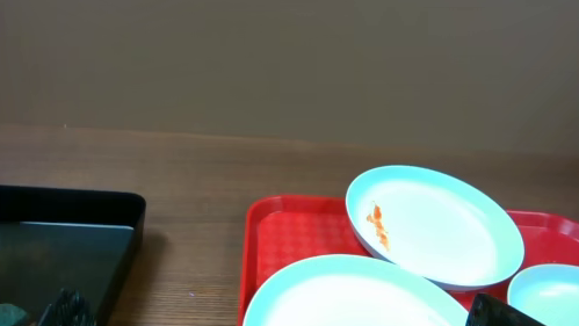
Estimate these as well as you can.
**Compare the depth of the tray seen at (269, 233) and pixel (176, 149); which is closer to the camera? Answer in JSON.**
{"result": "tray seen at (269, 233)"}

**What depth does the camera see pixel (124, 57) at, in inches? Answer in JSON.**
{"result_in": 21.2}

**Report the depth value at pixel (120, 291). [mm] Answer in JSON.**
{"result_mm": 300}

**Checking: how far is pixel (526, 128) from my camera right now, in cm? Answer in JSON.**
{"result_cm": 67.5}

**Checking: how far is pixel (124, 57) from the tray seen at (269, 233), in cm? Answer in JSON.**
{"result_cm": 34.4}

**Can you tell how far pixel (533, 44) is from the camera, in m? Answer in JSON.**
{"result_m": 0.602}

